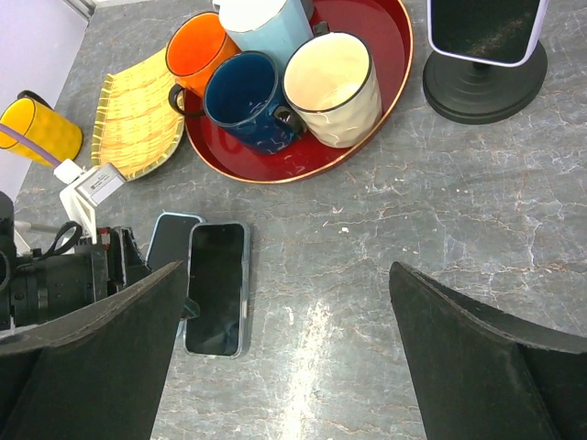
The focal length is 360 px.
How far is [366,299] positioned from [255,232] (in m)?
0.150

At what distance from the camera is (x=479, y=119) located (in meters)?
0.350

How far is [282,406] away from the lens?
35.5cm

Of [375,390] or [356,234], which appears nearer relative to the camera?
[375,390]

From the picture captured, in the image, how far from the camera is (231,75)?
40.0 cm

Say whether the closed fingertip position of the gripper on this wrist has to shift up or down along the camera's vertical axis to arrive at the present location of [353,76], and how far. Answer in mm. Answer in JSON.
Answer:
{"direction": "up", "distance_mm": 152}

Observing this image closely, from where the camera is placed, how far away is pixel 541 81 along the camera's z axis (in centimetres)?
33.5

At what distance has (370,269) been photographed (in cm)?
35.9

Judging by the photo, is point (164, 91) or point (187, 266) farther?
point (164, 91)

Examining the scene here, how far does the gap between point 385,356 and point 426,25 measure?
0.367 metres

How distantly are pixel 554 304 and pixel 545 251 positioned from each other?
45 millimetres

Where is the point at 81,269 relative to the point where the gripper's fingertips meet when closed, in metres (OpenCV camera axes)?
(-0.175, 0.021, 0.150)

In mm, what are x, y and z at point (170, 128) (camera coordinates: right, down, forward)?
(-172, -130, 505)

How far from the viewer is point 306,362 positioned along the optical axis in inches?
14.10

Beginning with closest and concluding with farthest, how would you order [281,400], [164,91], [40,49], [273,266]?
[281,400] < [273,266] < [164,91] < [40,49]

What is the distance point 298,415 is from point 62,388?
0.323 m

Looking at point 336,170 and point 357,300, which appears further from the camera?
point 336,170

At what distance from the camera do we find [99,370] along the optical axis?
83 millimetres

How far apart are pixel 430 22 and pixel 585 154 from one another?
186 mm

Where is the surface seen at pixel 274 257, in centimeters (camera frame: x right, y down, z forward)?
(-1.9, 4.1, 40.4)

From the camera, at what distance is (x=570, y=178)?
1.029 feet

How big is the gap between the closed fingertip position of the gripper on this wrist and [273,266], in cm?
25.4

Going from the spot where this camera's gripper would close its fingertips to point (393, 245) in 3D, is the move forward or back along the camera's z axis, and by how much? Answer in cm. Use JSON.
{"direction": "forward", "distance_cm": 20.8}

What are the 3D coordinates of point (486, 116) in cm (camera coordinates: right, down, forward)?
(19.0, -10.2, 34.7)

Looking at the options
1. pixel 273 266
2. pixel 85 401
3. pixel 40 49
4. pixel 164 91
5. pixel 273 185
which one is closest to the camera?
pixel 85 401

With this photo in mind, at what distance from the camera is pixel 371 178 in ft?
1.265

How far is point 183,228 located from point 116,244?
131 mm
